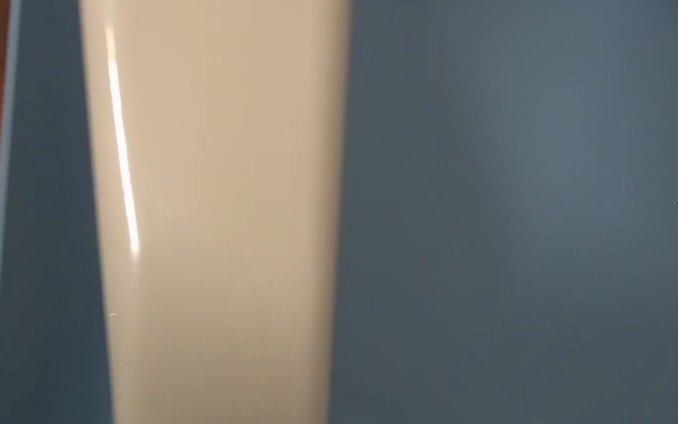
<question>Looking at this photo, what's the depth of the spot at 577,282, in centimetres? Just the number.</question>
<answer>11.7</answer>
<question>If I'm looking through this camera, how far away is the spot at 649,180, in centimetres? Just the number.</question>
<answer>11.7</answer>
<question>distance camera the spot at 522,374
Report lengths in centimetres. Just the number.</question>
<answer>11.8</answer>
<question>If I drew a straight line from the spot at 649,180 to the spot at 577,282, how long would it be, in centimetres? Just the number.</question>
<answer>2.3</answer>
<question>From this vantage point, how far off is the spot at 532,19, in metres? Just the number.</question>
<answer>0.113</answer>
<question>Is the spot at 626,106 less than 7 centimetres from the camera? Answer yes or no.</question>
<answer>no</answer>
